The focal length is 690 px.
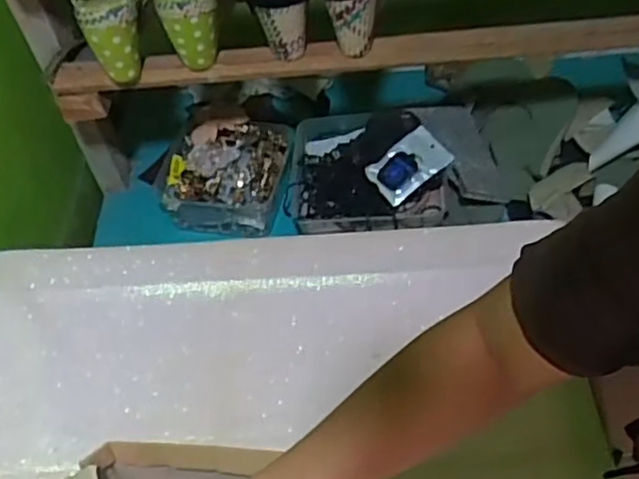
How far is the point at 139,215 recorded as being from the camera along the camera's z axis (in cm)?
97.7

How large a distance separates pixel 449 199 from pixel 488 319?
449 millimetres

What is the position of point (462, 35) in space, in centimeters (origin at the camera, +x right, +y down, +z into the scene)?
(15.3, -21.8, 73.6)

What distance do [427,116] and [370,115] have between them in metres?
0.078

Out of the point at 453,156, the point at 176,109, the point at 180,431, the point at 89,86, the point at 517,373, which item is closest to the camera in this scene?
the point at 517,373

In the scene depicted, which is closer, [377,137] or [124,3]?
[124,3]

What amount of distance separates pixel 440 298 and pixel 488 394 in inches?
10.01

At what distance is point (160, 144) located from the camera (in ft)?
3.400

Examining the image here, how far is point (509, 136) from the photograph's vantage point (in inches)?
35.79

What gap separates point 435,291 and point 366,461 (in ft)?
0.958

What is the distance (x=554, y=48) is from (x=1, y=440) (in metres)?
0.674

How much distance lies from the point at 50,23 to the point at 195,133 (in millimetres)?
227

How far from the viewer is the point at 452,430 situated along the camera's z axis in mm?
427

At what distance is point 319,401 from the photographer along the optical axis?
634mm

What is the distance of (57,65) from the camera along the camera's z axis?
79.6 centimetres

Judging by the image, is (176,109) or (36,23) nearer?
(36,23)

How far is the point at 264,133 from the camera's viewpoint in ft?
3.035

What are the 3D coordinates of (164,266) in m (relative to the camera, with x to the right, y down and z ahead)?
(-0.158, 0.027, 0.710)

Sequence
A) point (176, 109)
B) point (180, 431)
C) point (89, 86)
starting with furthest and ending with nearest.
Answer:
point (176, 109)
point (89, 86)
point (180, 431)

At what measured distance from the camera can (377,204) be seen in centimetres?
84.6

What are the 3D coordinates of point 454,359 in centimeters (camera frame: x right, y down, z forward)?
(8.4, 7.4, 42.6)

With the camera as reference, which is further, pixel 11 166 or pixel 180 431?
pixel 11 166

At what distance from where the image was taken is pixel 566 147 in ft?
2.996
